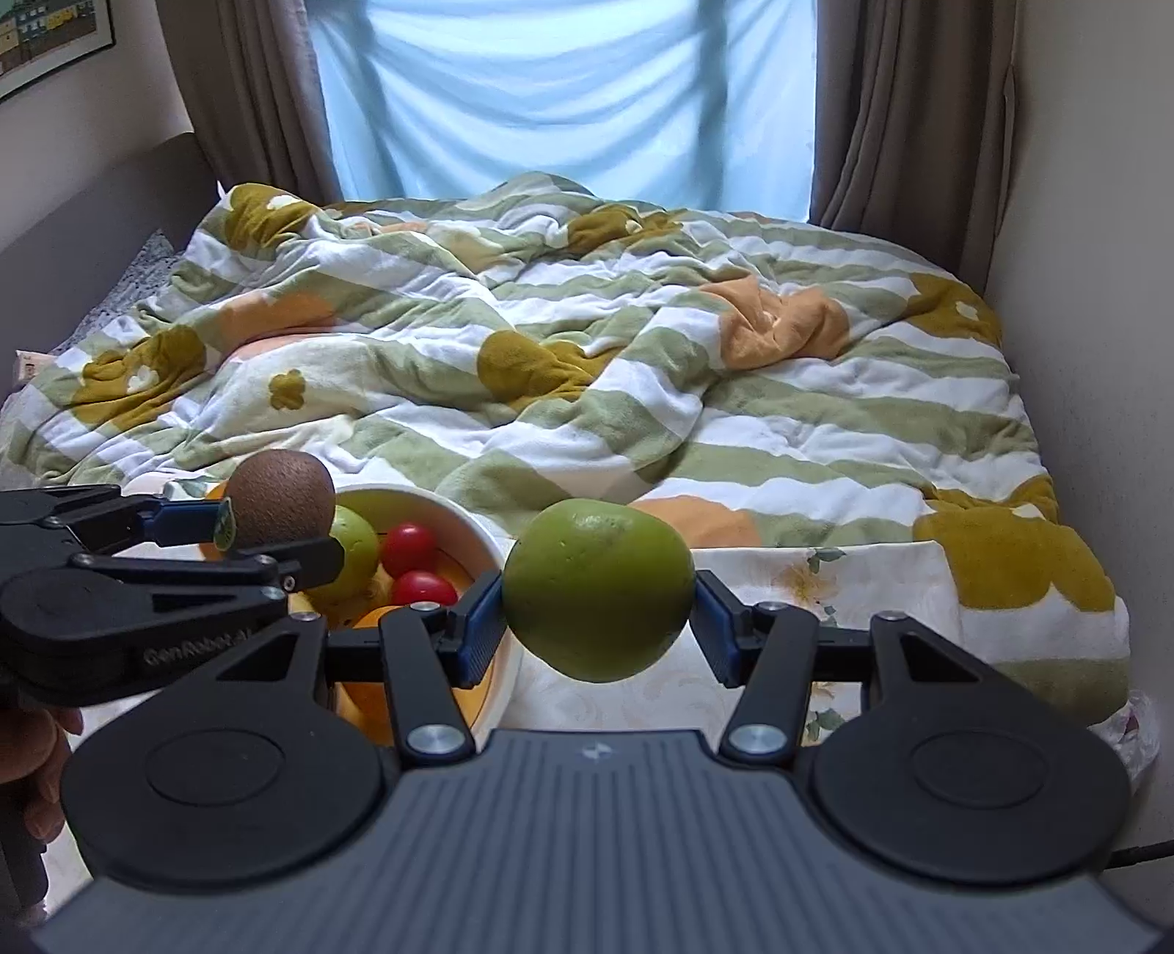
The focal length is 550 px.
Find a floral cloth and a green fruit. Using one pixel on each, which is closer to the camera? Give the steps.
Floral cloth: at (844, 580), depth ≈ 27.6 cm
Green fruit: at (599, 589), depth ≈ 11.4 cm
Comparison: 11.4 < 27.6
Answer: green fruit
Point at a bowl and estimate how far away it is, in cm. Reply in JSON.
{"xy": [455, 521], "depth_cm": 29.0}
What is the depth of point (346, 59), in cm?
111.0
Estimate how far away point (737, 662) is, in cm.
9.2
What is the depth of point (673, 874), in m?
0.037
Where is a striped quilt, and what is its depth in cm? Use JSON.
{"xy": [588, 353], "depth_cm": 73.8}
